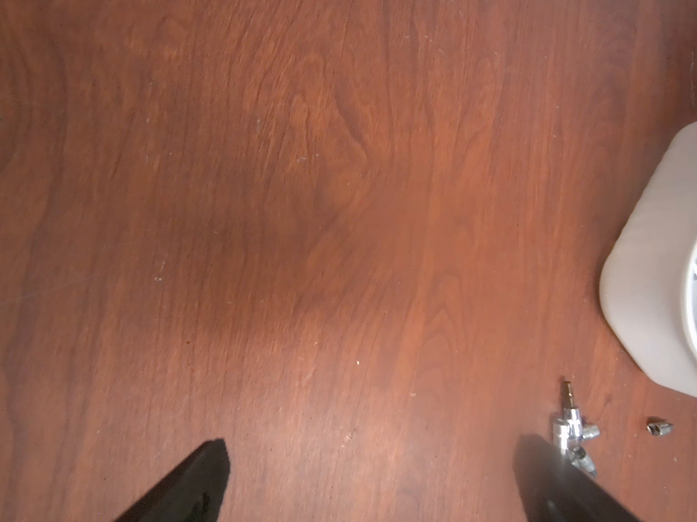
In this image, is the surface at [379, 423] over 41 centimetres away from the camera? No.
